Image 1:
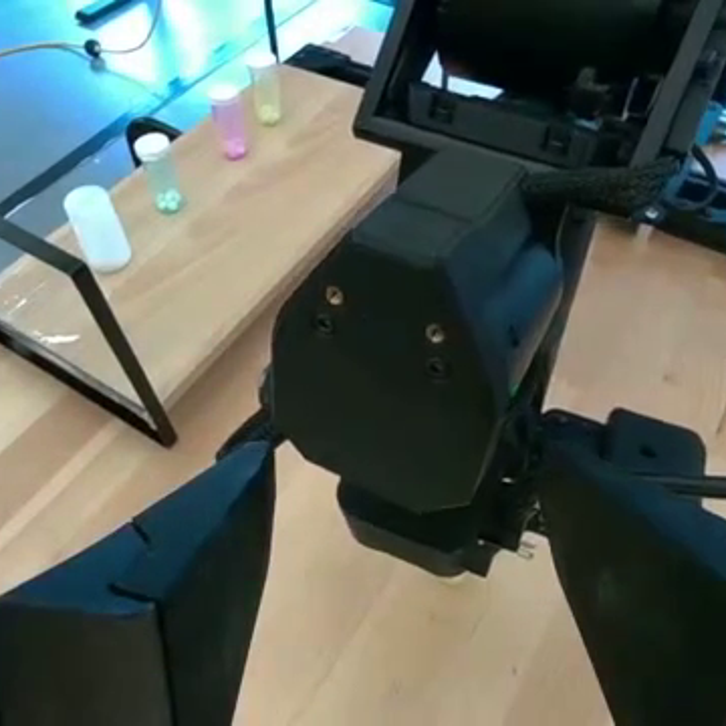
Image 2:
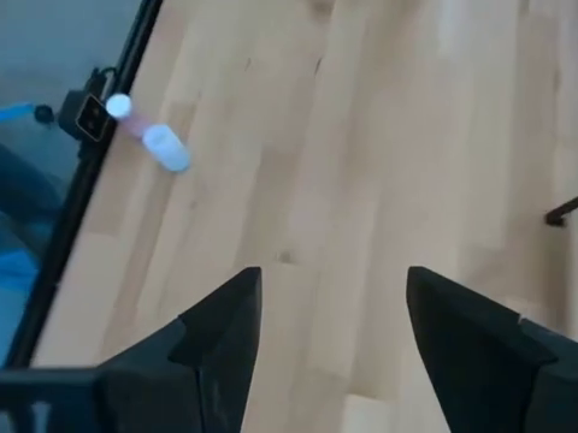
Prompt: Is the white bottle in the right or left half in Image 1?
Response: left

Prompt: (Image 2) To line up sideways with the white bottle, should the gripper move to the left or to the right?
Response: left

